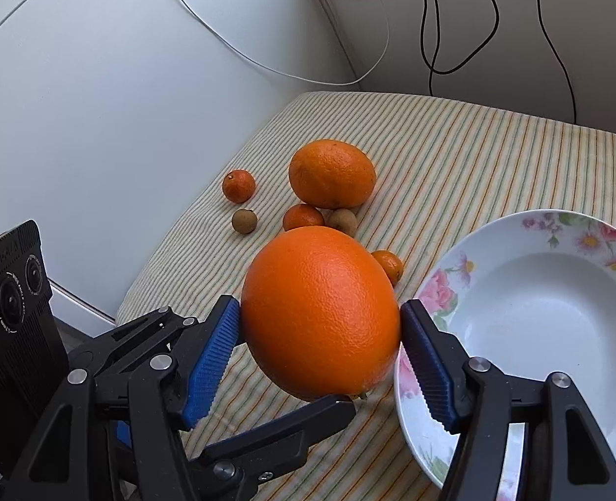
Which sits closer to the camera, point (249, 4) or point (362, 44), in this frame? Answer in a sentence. That would be point (249, 4).
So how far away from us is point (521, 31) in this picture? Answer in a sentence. The depth is 23.2 cm.
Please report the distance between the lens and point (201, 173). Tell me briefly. Roughly 40.7 cm from the viewpoint.
